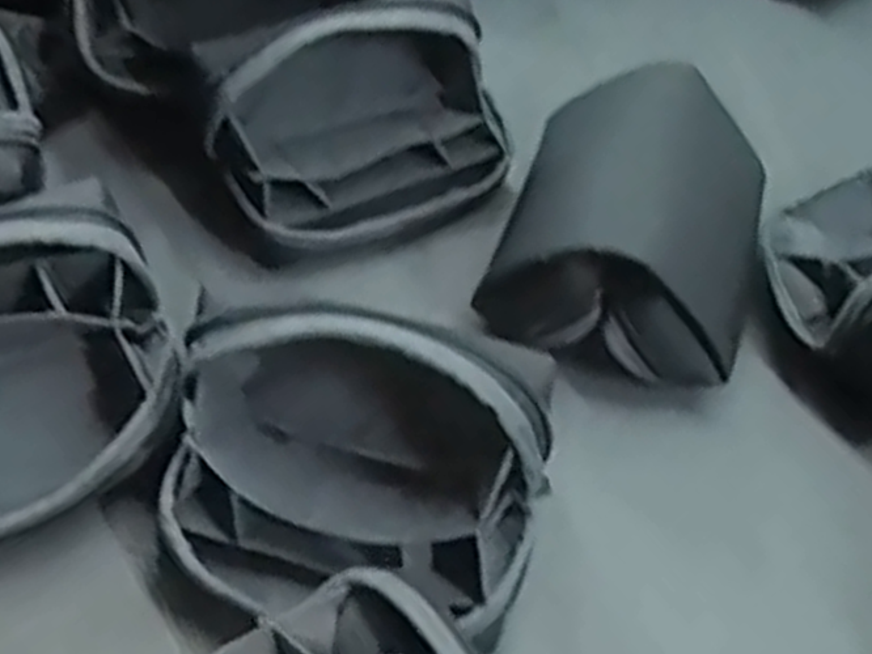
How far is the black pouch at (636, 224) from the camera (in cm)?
57.8
